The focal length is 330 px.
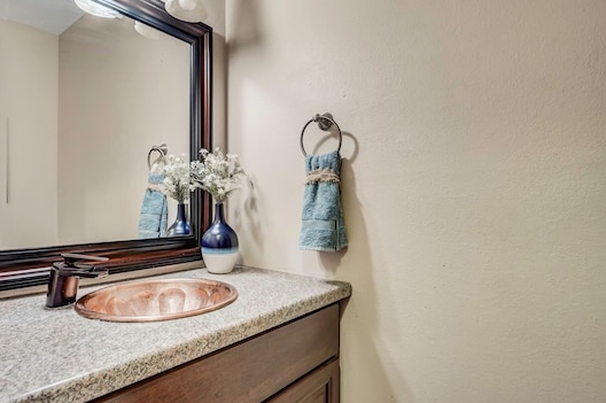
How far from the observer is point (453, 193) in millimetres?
926

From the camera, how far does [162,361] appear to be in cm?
58

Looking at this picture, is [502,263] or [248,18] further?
[248,18]

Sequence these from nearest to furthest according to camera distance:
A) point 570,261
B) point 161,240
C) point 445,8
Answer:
point 570,261 < point 445,8 < point 161,240

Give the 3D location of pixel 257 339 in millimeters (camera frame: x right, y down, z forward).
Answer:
(-111, 335, 789)

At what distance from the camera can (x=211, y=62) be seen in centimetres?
139

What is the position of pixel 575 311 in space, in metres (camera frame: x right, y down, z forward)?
(0.63, 0.26, 0.78)

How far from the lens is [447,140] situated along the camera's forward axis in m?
0.94

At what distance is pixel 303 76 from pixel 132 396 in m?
1.07

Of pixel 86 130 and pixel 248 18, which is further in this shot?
pixel 248 18

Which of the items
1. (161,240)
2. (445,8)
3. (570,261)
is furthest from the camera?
(161,240)

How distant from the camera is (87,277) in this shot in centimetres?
81

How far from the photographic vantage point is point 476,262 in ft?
2.92

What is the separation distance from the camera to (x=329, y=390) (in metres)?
1.04

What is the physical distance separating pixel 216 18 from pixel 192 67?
259mm

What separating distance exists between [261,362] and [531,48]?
101 cm

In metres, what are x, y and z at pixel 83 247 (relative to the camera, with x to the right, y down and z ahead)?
(-0.69, 0.14, 1.02)

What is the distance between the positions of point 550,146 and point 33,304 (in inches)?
52.4

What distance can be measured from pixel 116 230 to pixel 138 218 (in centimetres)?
9

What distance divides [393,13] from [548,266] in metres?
0.83

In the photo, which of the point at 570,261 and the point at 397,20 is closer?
the point at 570,261

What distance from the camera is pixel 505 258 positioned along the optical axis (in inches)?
33.7

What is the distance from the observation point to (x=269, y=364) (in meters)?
0.81
